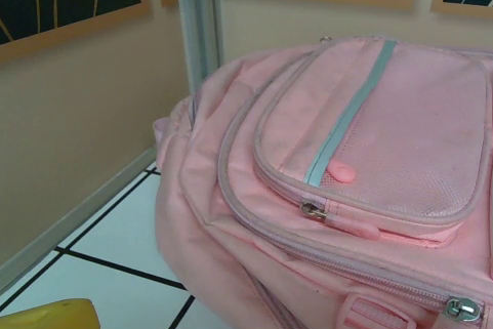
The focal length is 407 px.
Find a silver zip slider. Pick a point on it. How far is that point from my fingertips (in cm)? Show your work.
Where the fingertips would meet: at (299, 321), depth ≈ 9.4 cm
Silver zip slider: at (463, 310), depth ≈ 18.1 cm
Ahead = object depth - fingertip depth = 18.1 - 9.4 = 8.7 cm
Right of the fingertips ≈ 7.5 cm
Down from the fingertips ≈ 2.7 cm
Distance = sqrt(ahead^2 + right^2 + down^2) = sqrt(8.7^2 + 7.5^2 + 2.7^2) = 11.8 cm
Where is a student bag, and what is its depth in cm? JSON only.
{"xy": [376, 151], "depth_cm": 25.7}
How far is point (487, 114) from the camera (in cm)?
29.2
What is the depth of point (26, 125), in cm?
30.4
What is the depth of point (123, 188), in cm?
33.9
